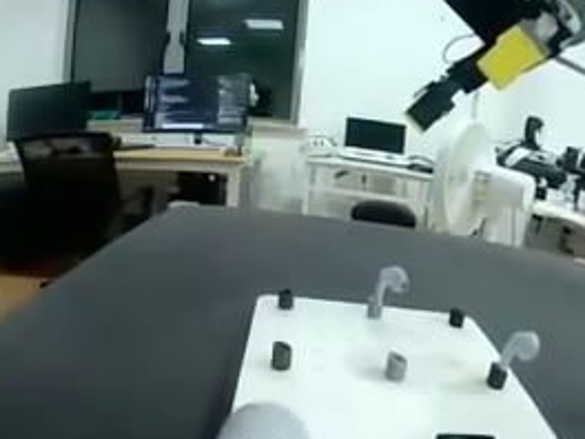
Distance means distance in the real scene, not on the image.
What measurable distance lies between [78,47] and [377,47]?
79.49 inches

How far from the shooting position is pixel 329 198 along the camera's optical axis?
2.48m

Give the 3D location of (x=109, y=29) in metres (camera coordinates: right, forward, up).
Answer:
(-1.214, 2.943, 1.416)

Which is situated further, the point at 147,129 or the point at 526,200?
the point at 147,129

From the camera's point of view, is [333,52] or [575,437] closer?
[575,437]

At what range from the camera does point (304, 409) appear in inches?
7.57

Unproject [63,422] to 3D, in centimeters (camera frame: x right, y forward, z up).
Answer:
(-10.1, 17.2, -8.4)

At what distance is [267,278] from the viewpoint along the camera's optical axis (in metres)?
0.39

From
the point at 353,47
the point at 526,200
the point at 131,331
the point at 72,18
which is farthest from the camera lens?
the point at 72,18

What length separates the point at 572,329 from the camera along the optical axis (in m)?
0.36

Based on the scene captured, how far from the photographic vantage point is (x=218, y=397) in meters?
0.21

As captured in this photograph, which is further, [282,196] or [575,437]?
[282,196]

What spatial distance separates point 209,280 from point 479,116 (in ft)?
8.81

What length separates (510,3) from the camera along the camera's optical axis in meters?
0.30

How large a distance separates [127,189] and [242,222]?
1.85 metres

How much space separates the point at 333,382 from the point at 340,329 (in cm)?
6.7

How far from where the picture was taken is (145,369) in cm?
22.5

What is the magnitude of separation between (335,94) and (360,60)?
0.26 metres

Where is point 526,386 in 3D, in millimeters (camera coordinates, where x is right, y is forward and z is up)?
(144, 244, -91)

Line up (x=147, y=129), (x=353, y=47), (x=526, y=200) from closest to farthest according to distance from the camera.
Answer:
1. (x=526, y=200)
2. (x=147, y=129)
3. (x=353, y=47)

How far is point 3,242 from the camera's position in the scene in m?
2.61

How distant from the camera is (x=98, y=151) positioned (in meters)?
1.70

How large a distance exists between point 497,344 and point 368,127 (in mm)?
2341
